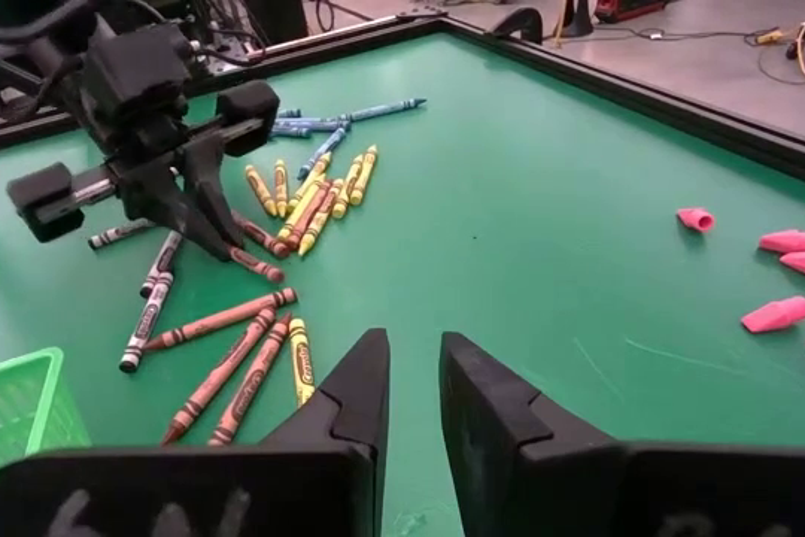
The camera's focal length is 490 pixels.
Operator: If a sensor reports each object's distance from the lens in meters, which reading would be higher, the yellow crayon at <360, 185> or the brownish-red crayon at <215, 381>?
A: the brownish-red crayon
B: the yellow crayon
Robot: B
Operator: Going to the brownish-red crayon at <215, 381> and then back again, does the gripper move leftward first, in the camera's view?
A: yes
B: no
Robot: A
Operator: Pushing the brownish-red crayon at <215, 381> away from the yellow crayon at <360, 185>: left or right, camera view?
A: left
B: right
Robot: A
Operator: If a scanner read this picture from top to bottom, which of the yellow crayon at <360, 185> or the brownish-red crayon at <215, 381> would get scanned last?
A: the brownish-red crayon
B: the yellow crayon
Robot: A
